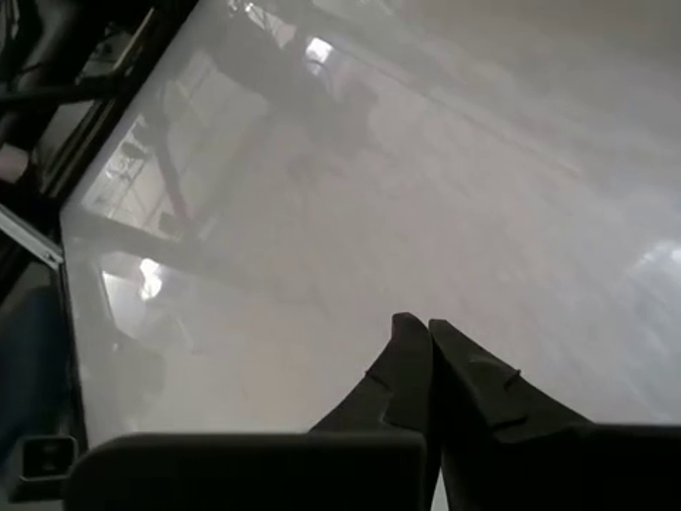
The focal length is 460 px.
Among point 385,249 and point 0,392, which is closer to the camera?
point 385,249

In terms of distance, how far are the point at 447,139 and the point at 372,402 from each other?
0.818ft

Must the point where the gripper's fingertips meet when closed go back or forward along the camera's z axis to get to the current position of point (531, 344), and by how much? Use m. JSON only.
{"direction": "forward", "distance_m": 0.106}

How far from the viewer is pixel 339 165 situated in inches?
13.61

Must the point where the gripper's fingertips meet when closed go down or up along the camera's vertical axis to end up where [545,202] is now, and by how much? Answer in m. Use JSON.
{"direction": "up", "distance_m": 0.047}

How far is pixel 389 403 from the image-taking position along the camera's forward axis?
64 mm

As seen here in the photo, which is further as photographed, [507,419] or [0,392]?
[0,392]

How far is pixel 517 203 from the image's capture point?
0.791 feet

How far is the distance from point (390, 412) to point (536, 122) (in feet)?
0.77

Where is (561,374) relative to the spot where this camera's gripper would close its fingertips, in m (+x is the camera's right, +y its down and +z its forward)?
(0.081, 0.036, 0.093)

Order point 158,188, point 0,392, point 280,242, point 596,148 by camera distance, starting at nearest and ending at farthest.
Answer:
point 596,148, point 280,242, point 158,188, point 0,392

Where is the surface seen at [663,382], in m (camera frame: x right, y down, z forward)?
(0.132, 0.052, 0.174)

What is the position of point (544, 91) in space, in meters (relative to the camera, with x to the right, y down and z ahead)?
(0.117, -0.094, 0.251)

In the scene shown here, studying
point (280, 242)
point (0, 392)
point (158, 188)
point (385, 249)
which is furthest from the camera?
point (0, 392)

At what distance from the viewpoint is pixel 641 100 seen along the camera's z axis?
0.21m

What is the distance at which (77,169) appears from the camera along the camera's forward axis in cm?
72.3

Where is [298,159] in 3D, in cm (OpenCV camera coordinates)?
(-3.4, -7.9, 38.3)

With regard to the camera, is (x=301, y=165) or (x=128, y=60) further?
(x=128, y=60)

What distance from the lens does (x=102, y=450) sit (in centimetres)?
3.6

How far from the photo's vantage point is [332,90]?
38.2 centimetres

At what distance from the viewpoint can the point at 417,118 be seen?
1.011ft

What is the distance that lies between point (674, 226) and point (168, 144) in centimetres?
52.3

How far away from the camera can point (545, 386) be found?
0.20m

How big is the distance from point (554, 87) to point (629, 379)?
162mm

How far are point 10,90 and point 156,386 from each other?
497 mm

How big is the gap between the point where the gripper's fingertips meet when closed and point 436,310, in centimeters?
15.1

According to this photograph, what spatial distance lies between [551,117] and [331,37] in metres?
0.24
